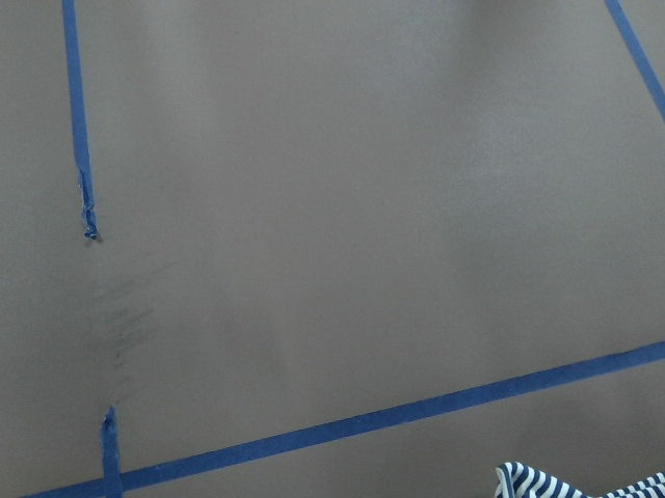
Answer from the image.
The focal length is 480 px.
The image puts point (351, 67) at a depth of 13.6 inches.
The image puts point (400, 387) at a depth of 11.2 inches.
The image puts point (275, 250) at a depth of 12.2 inches.
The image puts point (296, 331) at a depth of 11.6 inches.
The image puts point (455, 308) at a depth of 11.6 inches.
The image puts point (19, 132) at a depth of 13.3 inches.
